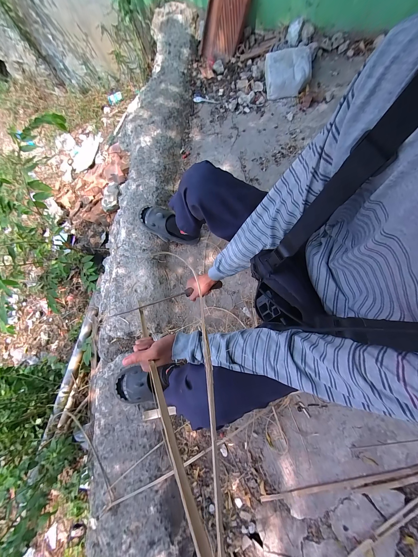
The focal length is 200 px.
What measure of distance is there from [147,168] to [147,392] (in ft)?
3.42

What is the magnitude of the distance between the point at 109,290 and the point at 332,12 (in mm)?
1912

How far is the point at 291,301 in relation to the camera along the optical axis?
1.405 feet

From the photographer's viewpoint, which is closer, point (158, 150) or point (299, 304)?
point (299, 304)

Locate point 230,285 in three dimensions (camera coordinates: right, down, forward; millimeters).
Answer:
(102, 34, 974)

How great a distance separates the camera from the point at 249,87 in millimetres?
1171

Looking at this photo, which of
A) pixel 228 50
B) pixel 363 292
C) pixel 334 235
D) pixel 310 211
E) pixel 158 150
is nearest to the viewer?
pixel 310 211

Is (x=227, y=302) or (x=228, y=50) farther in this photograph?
(x=228, y=50)

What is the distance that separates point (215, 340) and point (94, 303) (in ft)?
2.98

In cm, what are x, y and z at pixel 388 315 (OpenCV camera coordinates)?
(27.8, 5.7, 31.6)

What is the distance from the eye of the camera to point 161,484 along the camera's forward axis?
2.476 feet

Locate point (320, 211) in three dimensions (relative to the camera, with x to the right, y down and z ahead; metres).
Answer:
(0.173, -0.104, 0.318)

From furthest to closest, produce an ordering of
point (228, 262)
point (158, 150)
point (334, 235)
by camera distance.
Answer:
1. point (158, 150)
2. point (228, 262)
3. point (334, 235)

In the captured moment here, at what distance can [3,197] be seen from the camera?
1033mm

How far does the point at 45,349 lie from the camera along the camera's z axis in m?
1.54

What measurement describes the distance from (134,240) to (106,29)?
1.66 meters

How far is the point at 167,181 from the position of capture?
1077 millimetres

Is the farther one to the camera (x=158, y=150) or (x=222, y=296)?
(x=158, y=150)

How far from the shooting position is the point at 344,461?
0.74m

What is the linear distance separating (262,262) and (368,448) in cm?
81.8

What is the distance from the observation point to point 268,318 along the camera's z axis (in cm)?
46.8

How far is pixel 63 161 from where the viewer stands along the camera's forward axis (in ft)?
6.09

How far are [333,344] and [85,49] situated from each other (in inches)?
100.57
